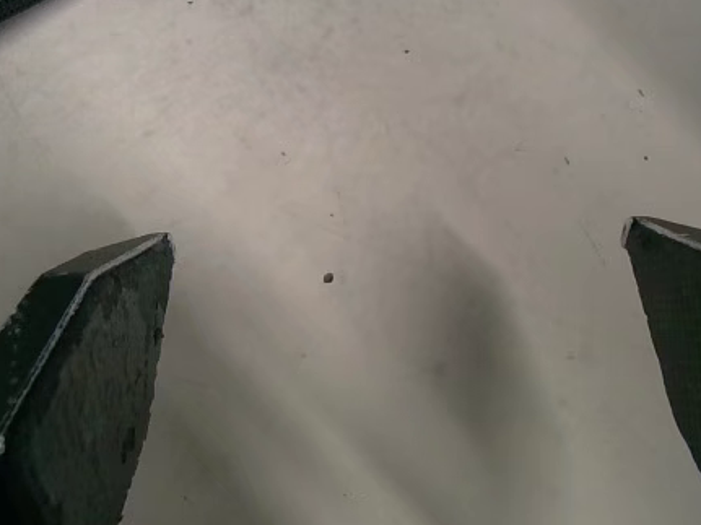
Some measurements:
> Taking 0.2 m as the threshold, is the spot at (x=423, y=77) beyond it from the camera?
nope
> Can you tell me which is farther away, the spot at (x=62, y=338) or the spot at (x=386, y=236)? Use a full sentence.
For the spot at (x=62, y=338) versus the spot at (x=386, y=236), the deeper object is the spot at (x=386, y=236).
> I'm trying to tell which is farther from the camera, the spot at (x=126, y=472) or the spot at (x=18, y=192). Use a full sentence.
Between the spot at (x=126, y=472) and the spot at (x=18, y=192), the more distant from the lens is the spot at (x=18, y=192).
